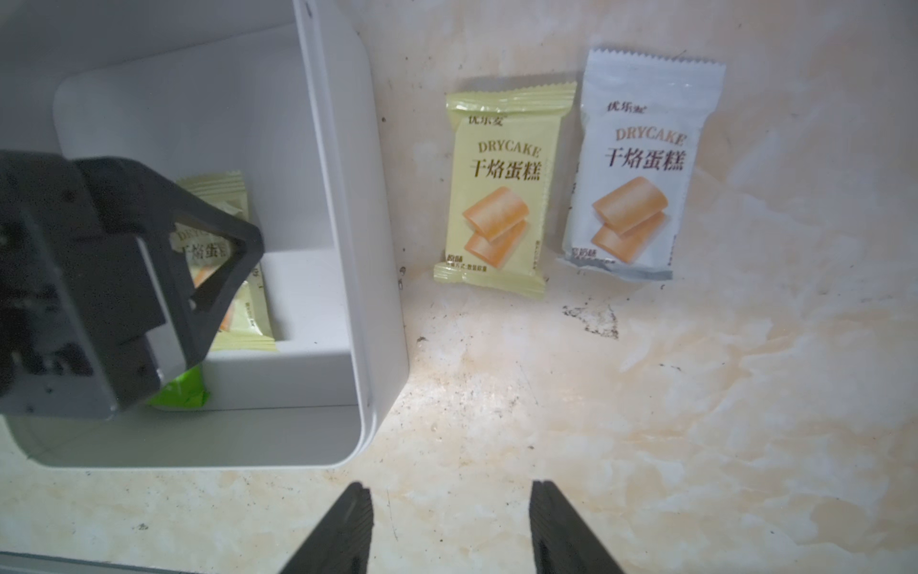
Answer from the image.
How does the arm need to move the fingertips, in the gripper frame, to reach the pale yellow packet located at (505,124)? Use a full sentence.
Along the gripper's own axes, the pale yellow packet located at (505,124) is offset from the fingertips by 0.021 meters to the right, 0.089 meters up and 0.093 meters forward.
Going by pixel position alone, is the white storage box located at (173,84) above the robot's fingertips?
Yes.
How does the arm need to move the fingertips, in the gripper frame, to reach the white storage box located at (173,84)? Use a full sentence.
Along the gripper's own axes, the white storage box located at (173,84) is offset from the fingertips by 0.143 meters to the left, 0.106 meters up and 0.127 meters forward.
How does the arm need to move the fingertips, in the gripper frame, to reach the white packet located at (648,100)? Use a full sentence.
Along the gripper's own axes, the white packet located at (648,100) is offset from the fingertips by 0.079 meters to the right, 0.097 meters up and 0.091 meters forward.
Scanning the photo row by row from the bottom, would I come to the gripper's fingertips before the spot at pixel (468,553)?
No.
